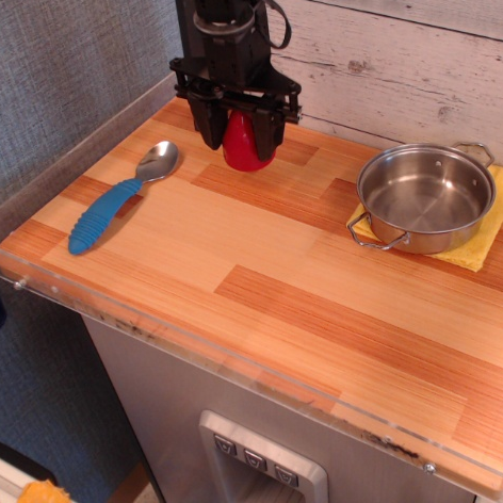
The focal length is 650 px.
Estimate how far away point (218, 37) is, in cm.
41.7
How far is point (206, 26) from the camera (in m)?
0.42
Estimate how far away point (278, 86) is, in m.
0.45
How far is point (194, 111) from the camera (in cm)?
48.2
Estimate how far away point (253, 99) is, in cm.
47.0
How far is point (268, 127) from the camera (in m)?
0.46
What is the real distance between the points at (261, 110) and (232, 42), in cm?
5.2
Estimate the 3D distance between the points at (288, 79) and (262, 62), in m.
0.03
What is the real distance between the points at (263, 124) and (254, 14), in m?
0.07
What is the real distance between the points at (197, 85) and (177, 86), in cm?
2.0
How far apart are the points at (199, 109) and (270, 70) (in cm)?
6.1
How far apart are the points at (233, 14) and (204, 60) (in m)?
0.07
